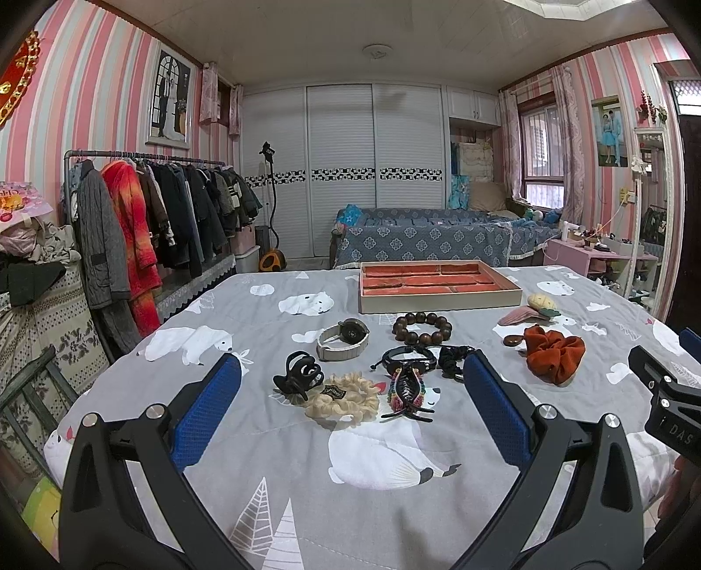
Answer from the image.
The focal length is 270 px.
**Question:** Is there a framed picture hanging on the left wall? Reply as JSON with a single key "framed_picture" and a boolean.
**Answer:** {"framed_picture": true}

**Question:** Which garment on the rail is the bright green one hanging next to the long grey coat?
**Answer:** The bright garment next to the grey coat is red-orange, not green.

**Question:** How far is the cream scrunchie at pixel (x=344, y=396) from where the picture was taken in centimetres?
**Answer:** 27.2 centimetres

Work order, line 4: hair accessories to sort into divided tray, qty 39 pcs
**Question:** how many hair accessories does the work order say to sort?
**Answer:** The work order says to sort 39 pcs.

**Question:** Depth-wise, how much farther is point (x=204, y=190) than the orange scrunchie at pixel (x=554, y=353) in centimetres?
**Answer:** 147.0 centimetres

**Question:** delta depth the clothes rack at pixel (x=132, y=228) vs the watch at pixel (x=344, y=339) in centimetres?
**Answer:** 55.0 centimetres

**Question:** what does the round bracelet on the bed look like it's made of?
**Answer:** Dark brown beads, probably wood

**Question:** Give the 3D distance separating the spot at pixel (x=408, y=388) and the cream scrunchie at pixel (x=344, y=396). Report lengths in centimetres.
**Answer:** 6.9 centimetres

